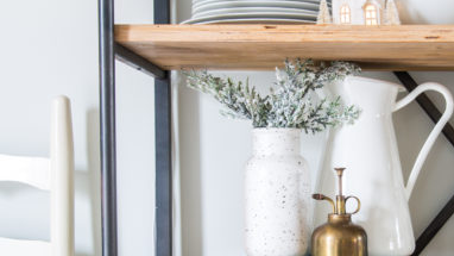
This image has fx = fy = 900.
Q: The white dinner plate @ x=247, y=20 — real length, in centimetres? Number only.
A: 21.3
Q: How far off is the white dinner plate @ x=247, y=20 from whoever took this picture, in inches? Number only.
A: 56.9
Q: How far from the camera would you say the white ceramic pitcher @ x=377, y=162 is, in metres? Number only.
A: 1.531
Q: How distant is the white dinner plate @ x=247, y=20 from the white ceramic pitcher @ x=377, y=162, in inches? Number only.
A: 12.6
